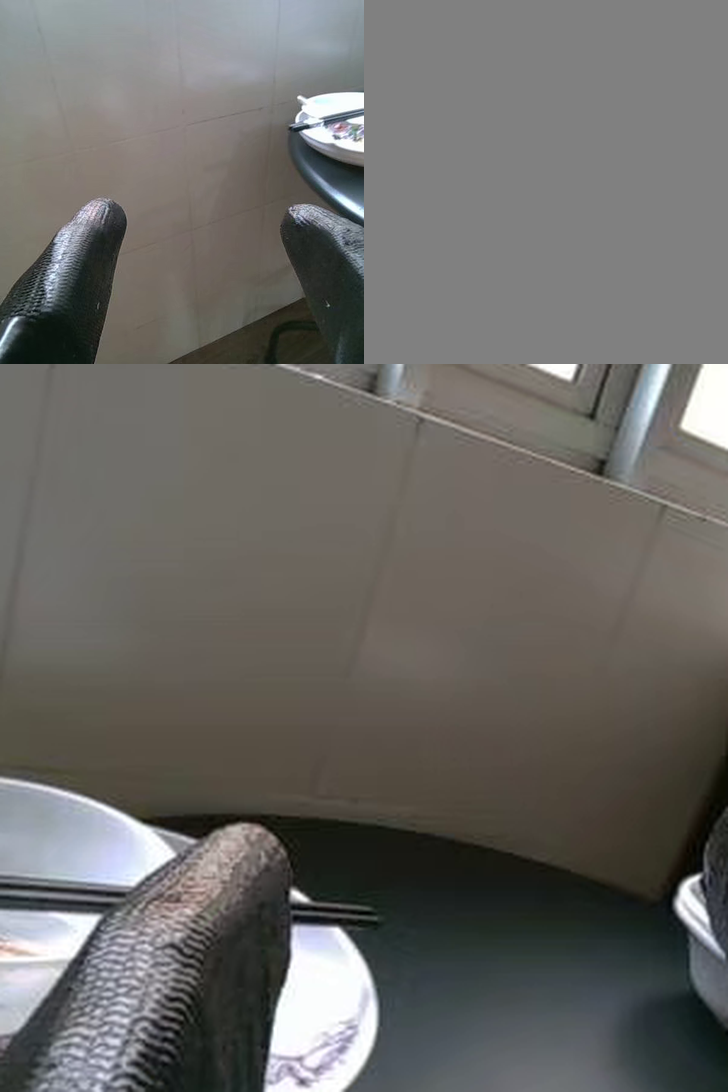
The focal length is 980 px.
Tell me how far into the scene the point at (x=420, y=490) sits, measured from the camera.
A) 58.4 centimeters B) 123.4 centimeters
A) 58.4 centimeters
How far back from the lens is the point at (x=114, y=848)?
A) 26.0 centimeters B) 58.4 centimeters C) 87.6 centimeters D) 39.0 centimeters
D) 39.0 centimeters
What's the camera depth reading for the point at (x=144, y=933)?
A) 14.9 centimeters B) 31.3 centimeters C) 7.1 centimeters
C) 7.1 centimeters
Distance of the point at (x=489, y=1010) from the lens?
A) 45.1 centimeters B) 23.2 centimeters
A) 45.1 centimeters
